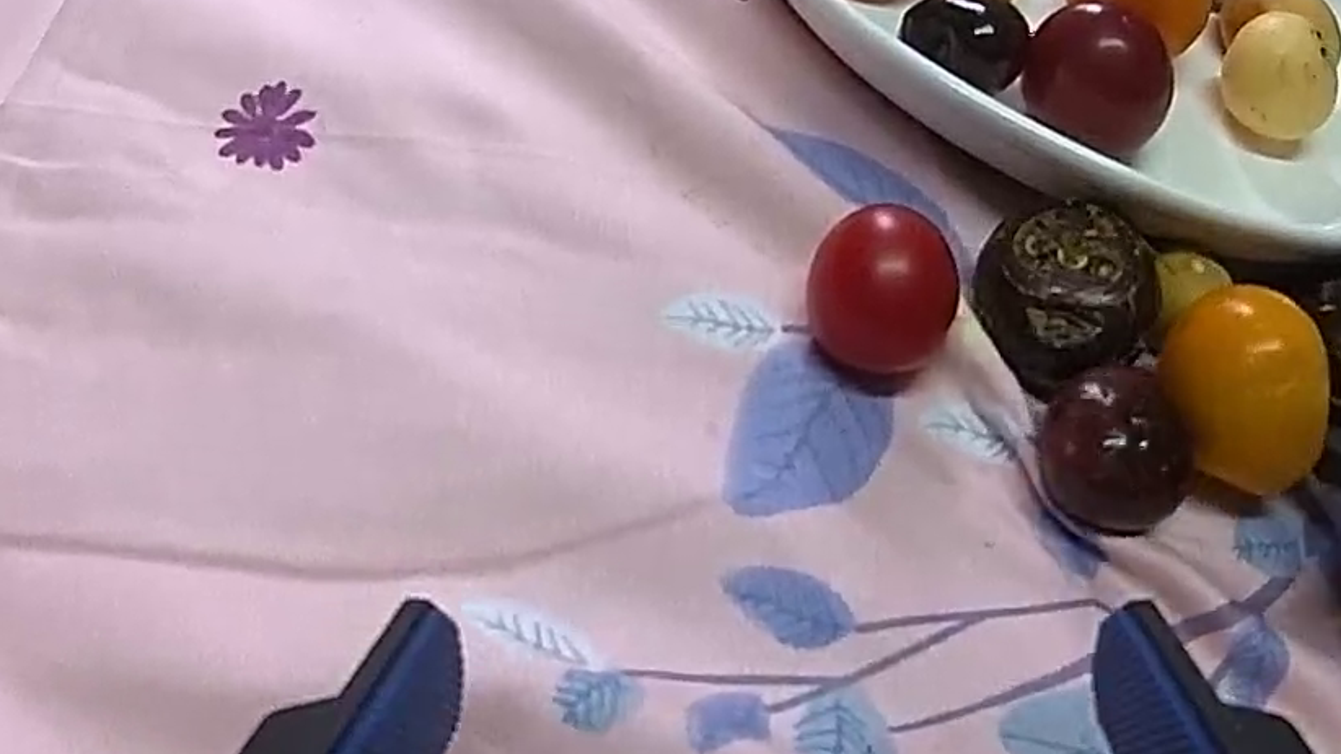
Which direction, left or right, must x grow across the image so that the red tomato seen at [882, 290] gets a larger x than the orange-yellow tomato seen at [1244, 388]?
left
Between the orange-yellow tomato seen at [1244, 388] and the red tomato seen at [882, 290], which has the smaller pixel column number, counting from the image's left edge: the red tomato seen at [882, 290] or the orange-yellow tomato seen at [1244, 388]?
the red tomato
